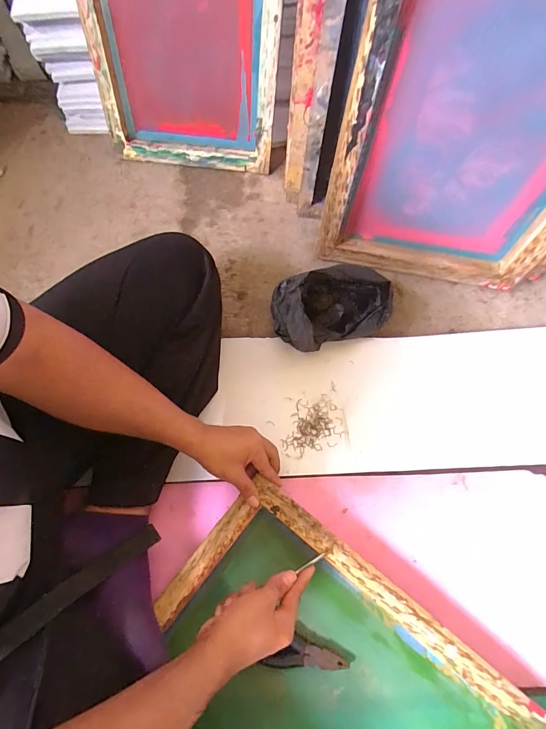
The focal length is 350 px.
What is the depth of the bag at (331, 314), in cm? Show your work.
Endpoints: (272, 319), (392, 289)
Actual span ≈ 21.4 cm
Span in pixels = √((392 − 272)² + (319 − 289)²) = 124 px
Distance from the camera = focal length × actual span / span in pixels = 350 × 21.4 / 124 = 60.4 cm
